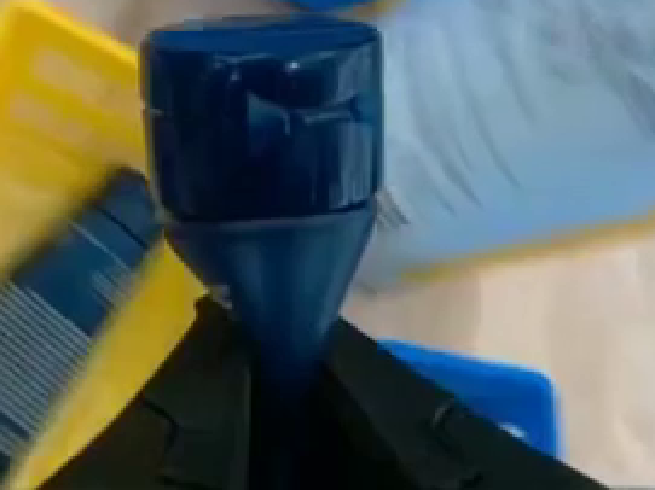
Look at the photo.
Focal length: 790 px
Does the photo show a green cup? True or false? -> false
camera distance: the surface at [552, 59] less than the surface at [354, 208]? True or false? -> false
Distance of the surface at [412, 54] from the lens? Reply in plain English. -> The camera is separated from the surface at [412, 54] by 25.2 cm.
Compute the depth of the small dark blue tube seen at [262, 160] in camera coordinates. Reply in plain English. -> Looking through the camera, the small dark blue tube seen at [262, 160] is about 8.1 cm away.
